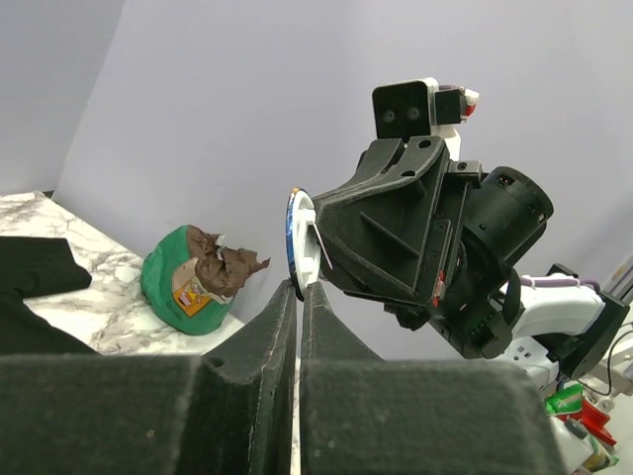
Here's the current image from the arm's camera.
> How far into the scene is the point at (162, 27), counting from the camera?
~715 mm.
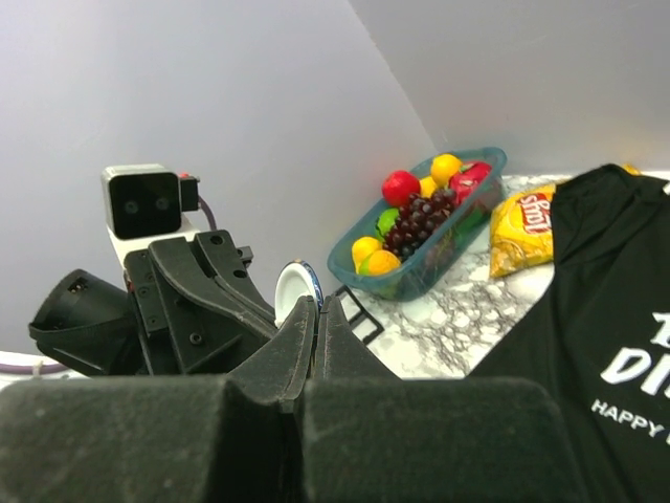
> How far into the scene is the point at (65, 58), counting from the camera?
~610 mm.
